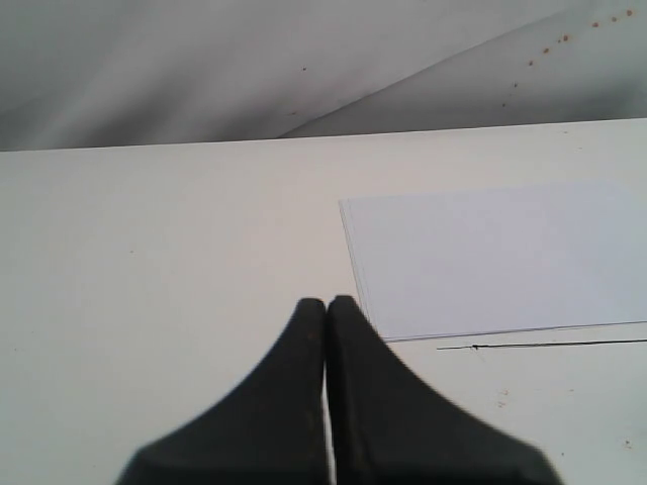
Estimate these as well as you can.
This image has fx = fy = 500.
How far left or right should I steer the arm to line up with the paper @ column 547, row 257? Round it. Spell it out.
twenty centimetres to the right
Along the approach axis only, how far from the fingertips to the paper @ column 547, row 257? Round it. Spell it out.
thirty-one centimetres
